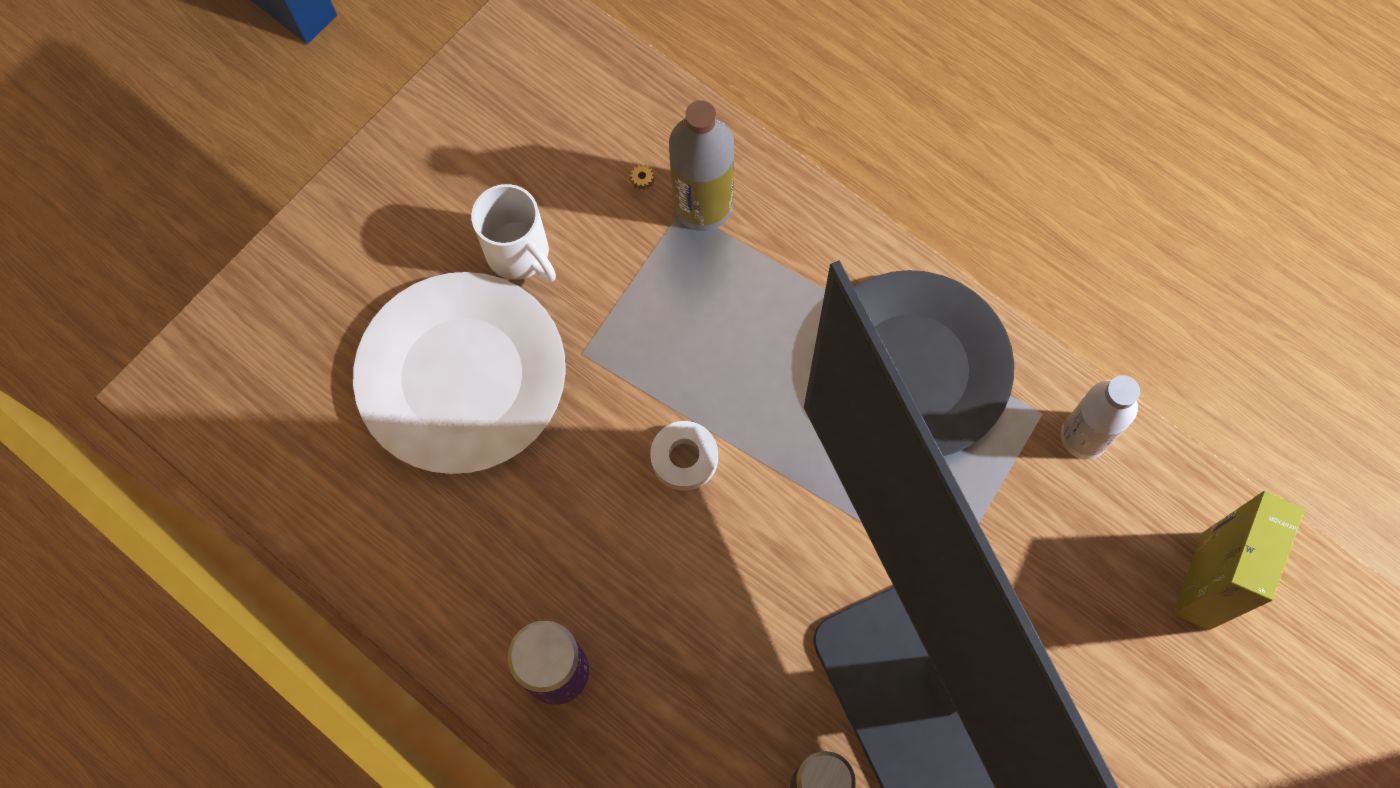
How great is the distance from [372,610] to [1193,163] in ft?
5.08

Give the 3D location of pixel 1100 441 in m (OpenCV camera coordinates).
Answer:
(0.401, 0.048, 1.458)

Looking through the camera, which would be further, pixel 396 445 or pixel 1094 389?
pixel 396 445

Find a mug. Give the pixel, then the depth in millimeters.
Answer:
(509, 223), 1610 millimeters

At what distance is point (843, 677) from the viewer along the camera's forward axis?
1.45m

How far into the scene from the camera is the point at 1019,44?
2.43 m

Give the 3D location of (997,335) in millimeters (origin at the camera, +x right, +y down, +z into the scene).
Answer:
(316, -62, 1547)

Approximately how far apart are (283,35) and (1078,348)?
4.624 feet

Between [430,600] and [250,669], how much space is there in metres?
0.77

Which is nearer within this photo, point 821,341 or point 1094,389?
point 821,341

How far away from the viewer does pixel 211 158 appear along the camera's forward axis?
7.820ft

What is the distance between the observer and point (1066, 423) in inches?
59.36

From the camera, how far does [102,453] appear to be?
2233 mm

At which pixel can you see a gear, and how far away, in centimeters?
(642, 182), 161.5 centimeters

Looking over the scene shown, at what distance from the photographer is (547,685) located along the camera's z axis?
133.9 centimetres

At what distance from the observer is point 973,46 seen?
2.43 metres

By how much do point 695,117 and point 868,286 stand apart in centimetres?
28.1

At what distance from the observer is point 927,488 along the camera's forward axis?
1085 mm

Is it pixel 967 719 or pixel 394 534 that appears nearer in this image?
pixel 967 719
